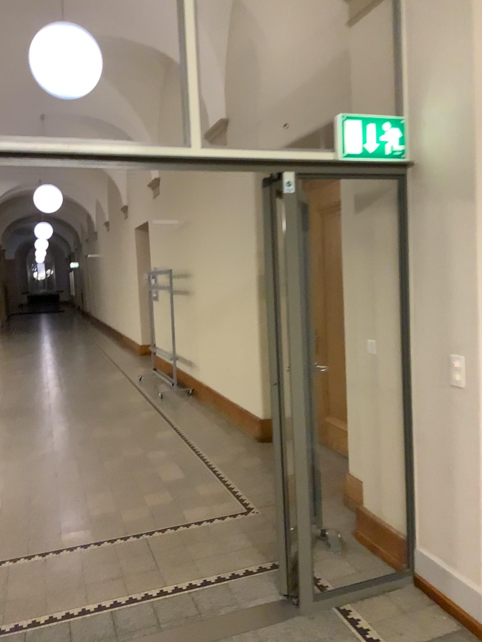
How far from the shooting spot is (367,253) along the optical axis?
10.0ft

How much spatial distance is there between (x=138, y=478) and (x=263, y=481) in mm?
1012

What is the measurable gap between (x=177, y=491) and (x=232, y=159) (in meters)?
2.71

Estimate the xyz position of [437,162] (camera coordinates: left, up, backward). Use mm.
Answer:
(-887, 717, -2472)

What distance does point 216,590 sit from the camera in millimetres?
2904

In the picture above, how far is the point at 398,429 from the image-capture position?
2.91 meters

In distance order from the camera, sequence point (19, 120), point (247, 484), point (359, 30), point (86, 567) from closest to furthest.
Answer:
point (19, 120) → point (359, 30) → point (86, 567) → point (247, 484)

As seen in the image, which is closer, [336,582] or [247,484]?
[336,582]

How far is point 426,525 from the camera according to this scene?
9.13ft

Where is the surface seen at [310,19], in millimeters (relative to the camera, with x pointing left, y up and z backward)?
(-487, 2124, -3837)

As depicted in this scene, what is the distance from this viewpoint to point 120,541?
3466 millimetres

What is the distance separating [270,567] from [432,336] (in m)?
1.57

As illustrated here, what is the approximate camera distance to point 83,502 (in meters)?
4.09

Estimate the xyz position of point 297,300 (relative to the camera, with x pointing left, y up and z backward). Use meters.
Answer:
(-0.26, 0.10, -2.57)

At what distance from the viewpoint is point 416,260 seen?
105 inches

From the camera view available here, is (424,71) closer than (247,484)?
Yes

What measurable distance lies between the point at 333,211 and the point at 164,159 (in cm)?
173

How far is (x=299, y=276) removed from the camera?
2557 mm

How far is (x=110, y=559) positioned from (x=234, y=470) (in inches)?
58.6

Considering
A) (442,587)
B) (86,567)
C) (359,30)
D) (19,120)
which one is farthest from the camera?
(86,567)

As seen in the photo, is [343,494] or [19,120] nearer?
[19,120]

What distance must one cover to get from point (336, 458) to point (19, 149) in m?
2.01

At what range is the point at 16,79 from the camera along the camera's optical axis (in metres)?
2.10
